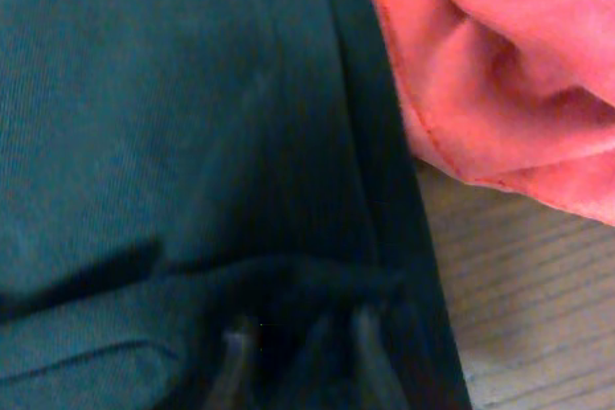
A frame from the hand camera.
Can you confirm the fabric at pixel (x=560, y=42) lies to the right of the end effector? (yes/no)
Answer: yes
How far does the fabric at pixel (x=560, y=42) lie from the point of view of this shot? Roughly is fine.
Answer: 81 mm
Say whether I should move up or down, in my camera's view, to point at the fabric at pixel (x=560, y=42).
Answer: up
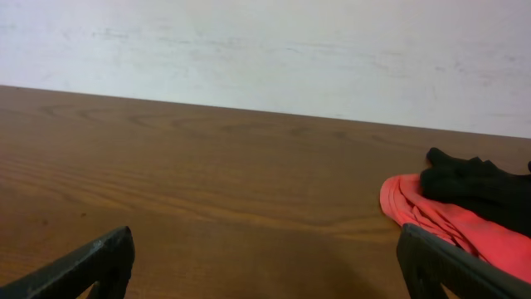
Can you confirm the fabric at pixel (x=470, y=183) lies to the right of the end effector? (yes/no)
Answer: yes
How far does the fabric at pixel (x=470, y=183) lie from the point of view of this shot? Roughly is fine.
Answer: 360 mm
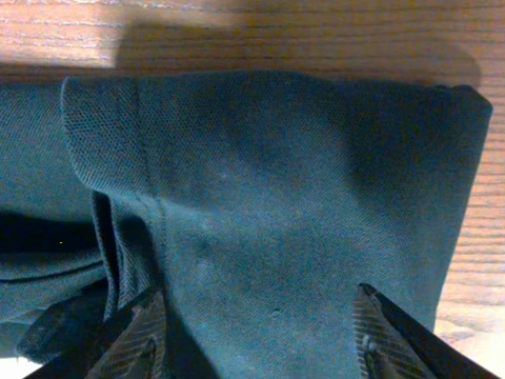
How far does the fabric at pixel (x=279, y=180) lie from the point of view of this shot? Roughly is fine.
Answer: 117 mm
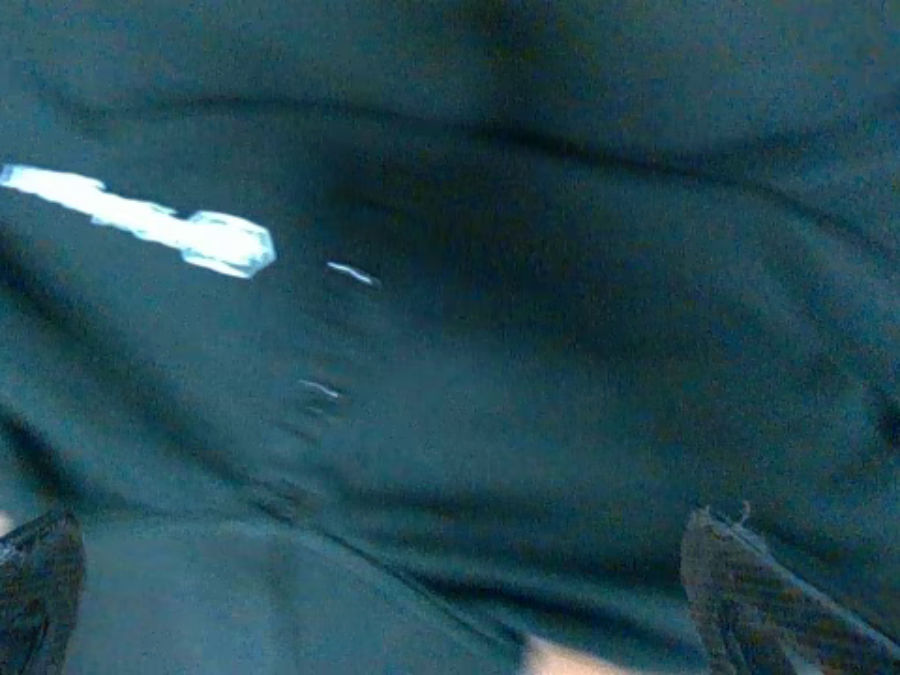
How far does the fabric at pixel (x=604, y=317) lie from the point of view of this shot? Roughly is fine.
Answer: 243 mm
